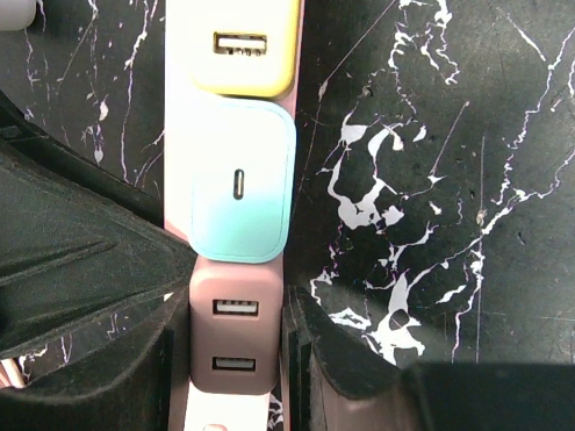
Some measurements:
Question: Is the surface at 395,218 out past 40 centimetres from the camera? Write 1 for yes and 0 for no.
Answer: 0

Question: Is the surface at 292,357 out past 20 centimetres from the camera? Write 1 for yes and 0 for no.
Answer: 0

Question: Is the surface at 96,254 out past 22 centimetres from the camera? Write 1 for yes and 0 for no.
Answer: 0

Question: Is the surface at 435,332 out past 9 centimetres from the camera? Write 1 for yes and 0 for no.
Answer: 1

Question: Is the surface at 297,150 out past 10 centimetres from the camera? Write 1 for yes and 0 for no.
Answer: 1

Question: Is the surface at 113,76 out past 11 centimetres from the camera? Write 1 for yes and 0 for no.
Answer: 1

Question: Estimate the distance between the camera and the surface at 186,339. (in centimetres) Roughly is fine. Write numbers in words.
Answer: thirteen centimetres

